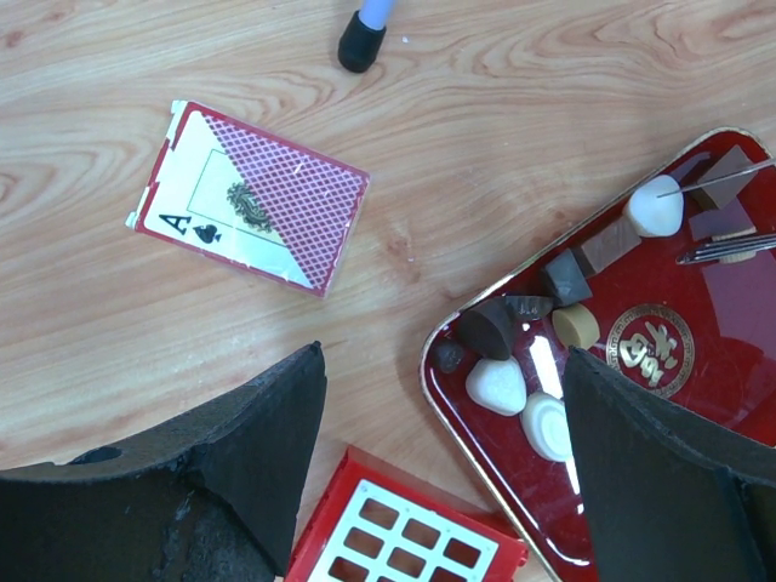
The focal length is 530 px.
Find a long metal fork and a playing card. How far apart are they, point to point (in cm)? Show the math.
Long metal fork: at (751, 241), depth: about 25.1 cm
Playing card: at (251, 200), depth: about 24.3 cm
Gap in the image plane: about 23.8 cm
Depth gap = 25.1 - 24.3 = 0.8 cm
Total distance = sqrt(gap in the image plane^2 + depth gap^2) = sqrt(23.8^2 + 0.8^2) = 23.8 cm
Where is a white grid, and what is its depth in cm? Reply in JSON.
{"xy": [369, 491], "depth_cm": 23.5}
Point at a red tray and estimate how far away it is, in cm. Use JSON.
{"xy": [762, 318], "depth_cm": 31.3}
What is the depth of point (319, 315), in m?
0.266
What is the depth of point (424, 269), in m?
0.277
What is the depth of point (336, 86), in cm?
27.3
